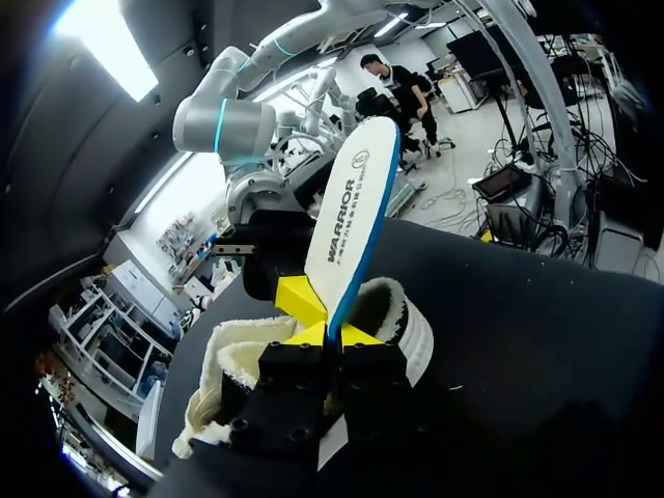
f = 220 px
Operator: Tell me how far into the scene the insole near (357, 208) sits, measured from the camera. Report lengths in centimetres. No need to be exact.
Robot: The insole near (357, 208) has a depth from the camera of 11 cm.
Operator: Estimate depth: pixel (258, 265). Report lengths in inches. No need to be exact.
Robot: Looking through the camera, pixel (258, 265) is about 8 in away.
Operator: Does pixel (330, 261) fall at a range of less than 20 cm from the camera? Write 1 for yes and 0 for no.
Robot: 1
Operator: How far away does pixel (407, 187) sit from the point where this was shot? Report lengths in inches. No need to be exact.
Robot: Pixel (407, 187) is at a depth of 68 in.
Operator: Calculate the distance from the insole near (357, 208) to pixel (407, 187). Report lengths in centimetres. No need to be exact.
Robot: In the real scene, the insole near (357, 208) and pixel (407, 187) are separated by 179 cm, point to point.
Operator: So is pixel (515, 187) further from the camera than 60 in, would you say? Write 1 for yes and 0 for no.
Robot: 0
